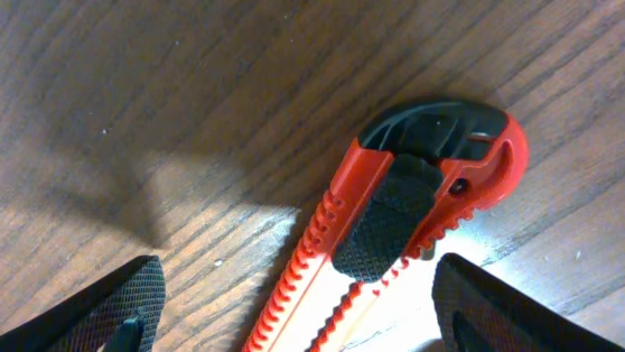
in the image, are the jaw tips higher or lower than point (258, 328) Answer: higher
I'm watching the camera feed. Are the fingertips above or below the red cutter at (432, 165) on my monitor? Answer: below
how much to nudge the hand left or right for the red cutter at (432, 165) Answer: 3.1cm to the right
